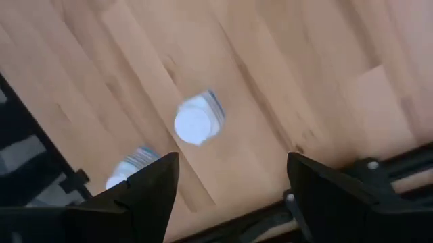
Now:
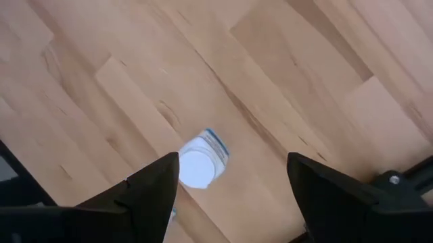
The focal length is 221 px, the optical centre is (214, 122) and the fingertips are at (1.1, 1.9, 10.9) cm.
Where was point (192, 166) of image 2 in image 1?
[189, 122]
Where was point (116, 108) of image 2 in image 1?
[119, 54]
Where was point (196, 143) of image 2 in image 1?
[196, 102]
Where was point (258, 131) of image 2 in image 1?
[257, 100]
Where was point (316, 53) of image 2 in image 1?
[332, 32]
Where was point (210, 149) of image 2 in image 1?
[210, 110]
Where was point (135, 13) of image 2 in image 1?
out of view
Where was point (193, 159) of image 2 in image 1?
[191, 116]
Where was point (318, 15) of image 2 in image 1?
out of view
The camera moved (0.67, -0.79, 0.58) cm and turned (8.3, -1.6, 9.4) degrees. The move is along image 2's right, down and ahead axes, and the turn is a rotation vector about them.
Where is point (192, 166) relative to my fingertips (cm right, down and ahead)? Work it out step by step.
In image 1: (189, 122)
Lens distortion: small
Corrected for the turn = (189, 122) rotated by (-8.3, 1.6, -9.4) degrees = (198, 158)
Shift in y = 158 − 166 = -8 px, too small to triangulate
Depth ≈ 21.5 cm
Right of the camera = (x − centre x) × depth / focal length = (192 − 214) × 21.5 / 221 = -2.1 cm
Down from the camera = (y − centre y) × depth / focal length = (166 − 122) × 21.5 / 221 = 4.3 cm
From the fingertips = (right, down, depth) − fingertips = (-2.1, 4.3, 21.5) − (1.1, 1.9, 10.9) = (-3.2, 2.4, 10.6) cm
Between the fingers? no
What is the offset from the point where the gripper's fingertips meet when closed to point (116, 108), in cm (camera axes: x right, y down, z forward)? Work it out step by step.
In image 1: (119, 54)
Lens distortion: small
Corrected for the turn = (119, 54) rotated by (-8.3, 1.6, -9.4) degrees = (122, 103)
Shift in x = 122 − 116 = 6 px, too small to triangulate
Depth ≈ 31.1 cm
Right of the camera = (x − centre x) × depth / focal length = (116 − 214) × 31.1 / 221 = -13.8 cm
Down from the camera = (y − centre y) × depth / focal length = (108 − 122) × 31.1 / 221 = -2.0 cm
From the fingertips = (right, down, depth) − fingertips = (-13.8, -2.0, 31.1) − (1.1, 1.9, 10.9) = (-14.9, -3.9, 20.2) cm
Between the fingers? no
